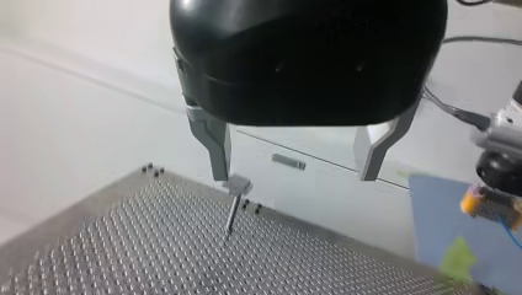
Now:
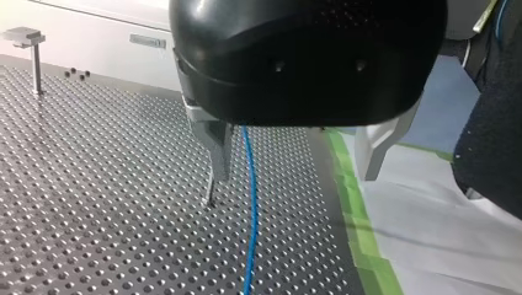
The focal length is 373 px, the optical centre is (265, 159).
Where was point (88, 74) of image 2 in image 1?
[259, 206]
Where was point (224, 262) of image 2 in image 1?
out of view
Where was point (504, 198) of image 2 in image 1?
out of view
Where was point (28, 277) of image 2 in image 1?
out of view
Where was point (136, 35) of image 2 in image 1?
[280, 155]
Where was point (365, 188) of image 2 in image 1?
out of view
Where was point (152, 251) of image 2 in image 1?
out of view
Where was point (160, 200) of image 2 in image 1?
out of view
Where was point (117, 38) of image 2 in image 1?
[260, 155]
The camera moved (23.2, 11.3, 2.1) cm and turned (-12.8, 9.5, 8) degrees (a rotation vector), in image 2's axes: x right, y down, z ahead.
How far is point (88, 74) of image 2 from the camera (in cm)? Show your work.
Same point in image 1: (259, 206)
Lens distortion: small
Corrected for the turn = (259, 206) rotated by (12.8, -9.5, -8) degrees = (197, 127)
Parallax in x = 197 - 88 = 109 px
Pixels from centre = 197 - 265 = -68 px
Depth = (focal length * move right - pixels from centre * move ahead) / parallax = (373 * 23.2 - (-68) * 2.1) / 109 = (8653.6 - (-142.8)) / 109 = 8796.4 / 109 = 80.7 cm
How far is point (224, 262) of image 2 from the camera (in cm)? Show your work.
Same point in image 1: out of view, so can't triangulate
Depth ~ 42.3 cm
